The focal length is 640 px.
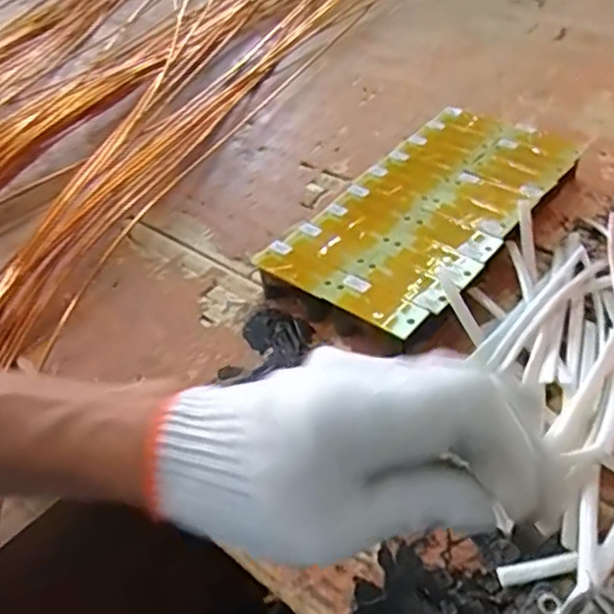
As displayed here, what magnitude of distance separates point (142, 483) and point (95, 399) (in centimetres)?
4.6

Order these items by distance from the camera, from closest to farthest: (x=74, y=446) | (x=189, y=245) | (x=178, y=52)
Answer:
(x=74, y=446)
(x=189, y=245)
(x=178, y=52)

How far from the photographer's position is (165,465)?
0.821ft

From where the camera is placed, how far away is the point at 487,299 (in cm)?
49.1

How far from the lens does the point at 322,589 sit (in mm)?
348

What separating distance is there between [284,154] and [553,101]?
12.13 inches

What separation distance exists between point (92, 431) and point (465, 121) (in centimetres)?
49.5

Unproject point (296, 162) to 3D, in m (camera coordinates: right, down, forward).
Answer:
(-0.011, -0.151, 0.667)

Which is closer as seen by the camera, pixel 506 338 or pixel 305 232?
pixel 506 338

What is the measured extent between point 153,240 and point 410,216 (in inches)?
9.12

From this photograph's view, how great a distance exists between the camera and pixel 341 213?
53.7 cm

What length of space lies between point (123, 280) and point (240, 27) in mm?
542

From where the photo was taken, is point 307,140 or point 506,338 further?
point 307,140

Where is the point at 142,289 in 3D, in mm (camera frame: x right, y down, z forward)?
(-138, -15, 538)

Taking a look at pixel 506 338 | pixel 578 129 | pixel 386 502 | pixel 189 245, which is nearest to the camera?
pixel 386 502

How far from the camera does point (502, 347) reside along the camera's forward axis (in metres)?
0.431

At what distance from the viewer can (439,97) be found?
752mm

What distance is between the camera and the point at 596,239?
0.540 meters

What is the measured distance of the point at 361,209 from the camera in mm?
538

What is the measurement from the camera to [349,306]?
1.496 ft

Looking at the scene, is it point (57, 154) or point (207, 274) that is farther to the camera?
point (57, 154)

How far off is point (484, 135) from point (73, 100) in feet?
1.508

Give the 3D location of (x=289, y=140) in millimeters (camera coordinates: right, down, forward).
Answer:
(-19, -183, 701)
